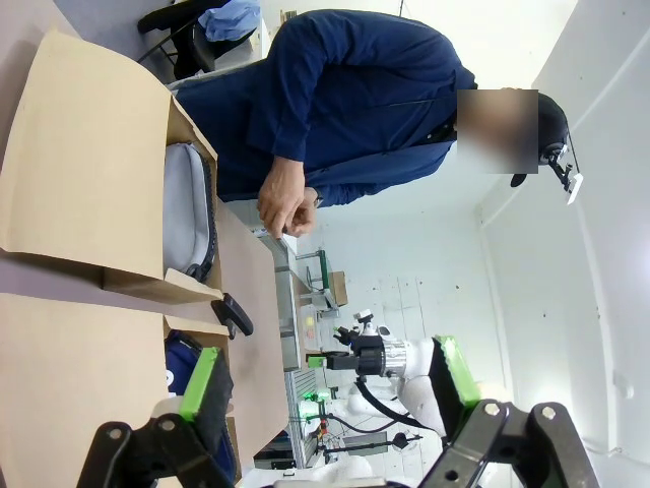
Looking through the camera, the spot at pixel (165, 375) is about thirty-three centimetres away.
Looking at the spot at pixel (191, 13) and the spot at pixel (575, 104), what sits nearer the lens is the spot at pixel (191, 13).
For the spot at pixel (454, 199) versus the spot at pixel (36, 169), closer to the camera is the spot at pixel (36, 169).
